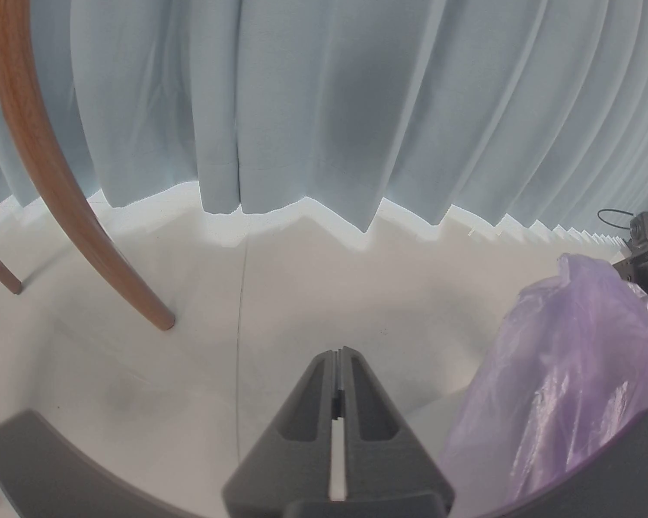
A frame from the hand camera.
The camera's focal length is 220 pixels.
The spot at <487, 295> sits 37.7 cm from the camera.
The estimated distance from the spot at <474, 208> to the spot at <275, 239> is 50.5 cm.
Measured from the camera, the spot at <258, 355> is 26.2 cm away.
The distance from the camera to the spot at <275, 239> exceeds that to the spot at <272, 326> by 9.4 cm.
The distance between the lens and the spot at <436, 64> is 26.2 cm.
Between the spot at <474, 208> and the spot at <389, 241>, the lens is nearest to the spot at <389, 241>.
